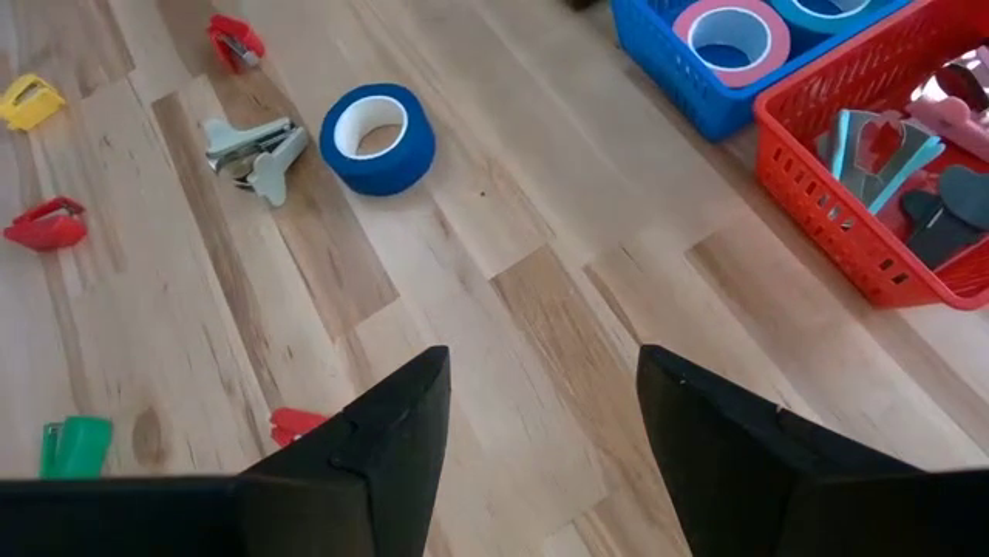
Will moving the gripper forward by 39 cm overshoot the red basket at pixel [867, 76] at the fingertips? (yes/no)

yes

Which side of the red basket at pixel [867, 76] are the gripper jaws on in the image, right or left?

left

Toward the red stapler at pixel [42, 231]: must the blue basket at pixel [716, 105] shift left or right in the frame?

left

Based on this camera view, which vertical direction (up or down) moves the gripper toward the blue basket at pixel [716, 105]?

up

Would the gripper fingertips overshoot the blue basket at pixel [716, 105] given a forward move of 35 cm? (yes/no)

yes

